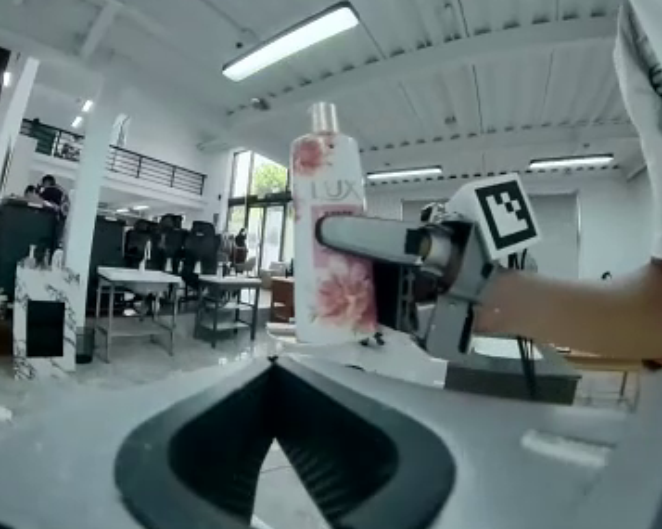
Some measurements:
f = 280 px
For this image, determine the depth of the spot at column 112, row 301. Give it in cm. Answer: 186.9 cm.
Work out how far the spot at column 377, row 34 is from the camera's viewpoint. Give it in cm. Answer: 182.2 cm.
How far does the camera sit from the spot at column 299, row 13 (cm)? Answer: 158.4 cm.
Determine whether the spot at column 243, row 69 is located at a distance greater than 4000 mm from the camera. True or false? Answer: False.
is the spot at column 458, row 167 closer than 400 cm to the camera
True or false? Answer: False.
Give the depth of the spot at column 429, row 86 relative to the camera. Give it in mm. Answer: 2504 mm.
